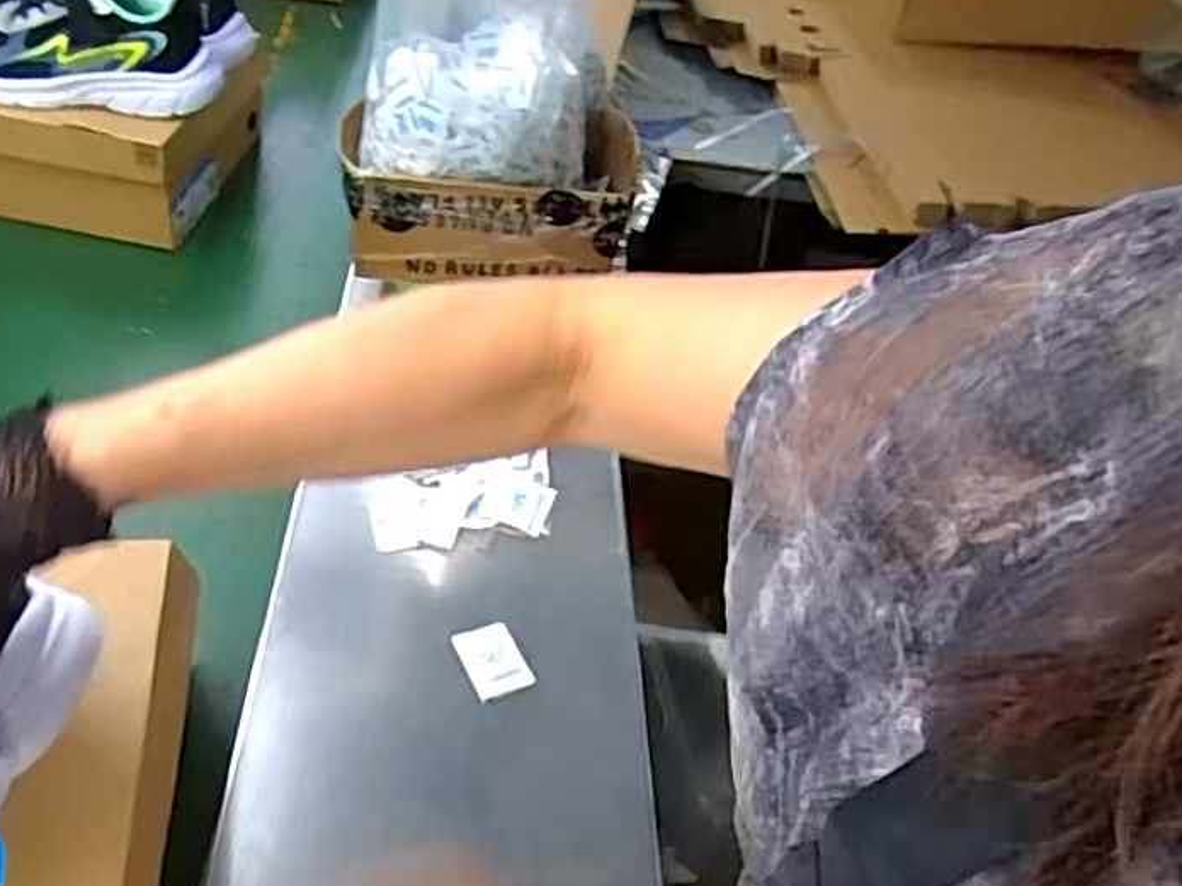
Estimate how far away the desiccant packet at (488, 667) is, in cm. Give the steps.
Endpoints: (477, 628), (510, 695)
True span ≈ 4.6 cm
Apparent span = √((510 - 477)² + (695 - 628)²) = 75 px
Focal length ≈ 960 px
Distance = focal length × true span / apparent span = 960 × 4.6 / 75 = 58.9 cm
